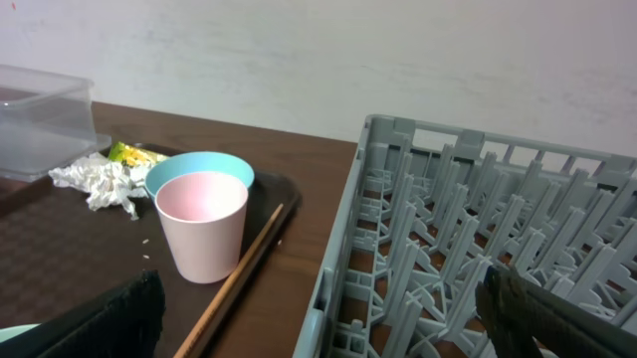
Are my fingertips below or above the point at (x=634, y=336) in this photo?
above
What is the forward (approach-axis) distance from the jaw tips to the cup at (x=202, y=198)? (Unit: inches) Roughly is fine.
8 inches
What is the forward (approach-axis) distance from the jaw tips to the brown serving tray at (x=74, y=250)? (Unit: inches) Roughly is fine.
7 inches
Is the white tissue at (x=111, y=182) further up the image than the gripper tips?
yep
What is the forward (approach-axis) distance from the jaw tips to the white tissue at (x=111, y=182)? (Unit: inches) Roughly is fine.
10 inches
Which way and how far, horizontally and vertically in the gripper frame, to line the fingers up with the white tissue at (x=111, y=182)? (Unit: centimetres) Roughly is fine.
left 24 centimetres / down 9 centimetres
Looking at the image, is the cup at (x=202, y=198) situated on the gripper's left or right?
left
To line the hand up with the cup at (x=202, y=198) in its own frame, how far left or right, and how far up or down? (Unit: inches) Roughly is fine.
left 4 inches / down 3 inches
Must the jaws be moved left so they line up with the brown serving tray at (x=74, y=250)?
yep
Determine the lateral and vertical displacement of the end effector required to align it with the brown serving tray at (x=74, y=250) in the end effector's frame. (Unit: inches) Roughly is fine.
left 9 inches / down 5 inches
